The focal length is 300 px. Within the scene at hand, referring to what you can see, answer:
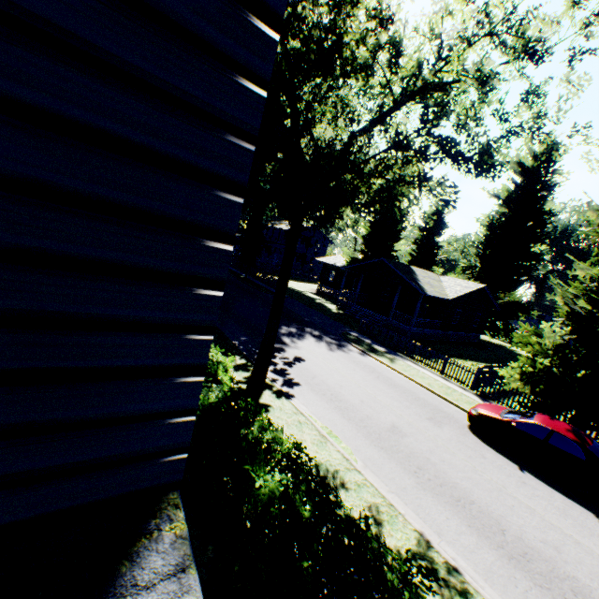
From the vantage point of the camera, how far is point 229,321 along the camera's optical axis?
62.0ft

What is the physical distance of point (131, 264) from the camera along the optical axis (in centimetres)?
88

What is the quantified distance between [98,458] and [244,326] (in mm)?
17975

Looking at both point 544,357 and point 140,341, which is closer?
point 140,341

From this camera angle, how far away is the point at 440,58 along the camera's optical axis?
8805 millimetres

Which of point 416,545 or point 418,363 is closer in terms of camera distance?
point 416,545

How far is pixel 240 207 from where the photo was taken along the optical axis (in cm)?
102

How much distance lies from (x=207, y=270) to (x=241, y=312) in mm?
21108

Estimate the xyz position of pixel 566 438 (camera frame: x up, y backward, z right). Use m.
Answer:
(-4.94, -10.65, 9.50)

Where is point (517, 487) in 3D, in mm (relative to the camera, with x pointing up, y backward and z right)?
(-6006, -9586, 6965)

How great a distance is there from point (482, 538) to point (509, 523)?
136 cm

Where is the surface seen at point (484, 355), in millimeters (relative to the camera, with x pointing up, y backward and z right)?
(-5529, -29734, 18352)

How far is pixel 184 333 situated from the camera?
3.41ft

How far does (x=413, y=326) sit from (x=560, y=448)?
17156 mm

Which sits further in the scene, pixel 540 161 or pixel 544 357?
pixel 540 161

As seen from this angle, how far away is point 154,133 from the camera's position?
0.83m

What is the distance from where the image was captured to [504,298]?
3897 centimetres

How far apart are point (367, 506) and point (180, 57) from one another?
28.3 ft

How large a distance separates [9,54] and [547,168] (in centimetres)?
4875

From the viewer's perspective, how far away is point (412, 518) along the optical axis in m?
7.25

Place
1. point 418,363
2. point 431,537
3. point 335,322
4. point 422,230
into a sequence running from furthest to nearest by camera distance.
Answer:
1. point 422,230
2. point 335,322
3. point 418,363
4. point 431,537

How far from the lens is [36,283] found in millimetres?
775

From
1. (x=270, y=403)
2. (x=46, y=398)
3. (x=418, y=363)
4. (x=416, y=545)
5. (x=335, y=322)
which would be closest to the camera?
(x=46, y=398)
